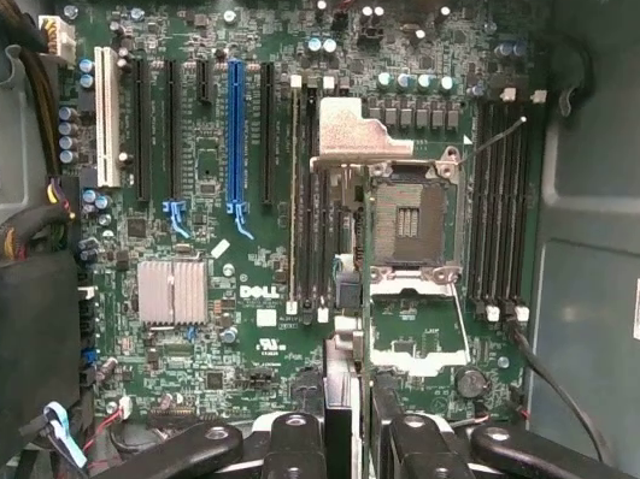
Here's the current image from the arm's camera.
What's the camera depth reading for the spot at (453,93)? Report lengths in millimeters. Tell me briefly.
317 mm.

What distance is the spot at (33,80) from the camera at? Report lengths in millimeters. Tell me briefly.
283 mm or so.

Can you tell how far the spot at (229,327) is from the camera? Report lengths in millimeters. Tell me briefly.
That's 325 mm.

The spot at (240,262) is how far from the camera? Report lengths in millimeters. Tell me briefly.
Looks like 322 mm.

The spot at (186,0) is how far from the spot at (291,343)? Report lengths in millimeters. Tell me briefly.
They're about 237 mm apart.

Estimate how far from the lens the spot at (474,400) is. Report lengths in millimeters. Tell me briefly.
I'd say 340 mm.

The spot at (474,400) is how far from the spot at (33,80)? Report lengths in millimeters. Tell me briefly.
Roughly 359 mm in a straight line.

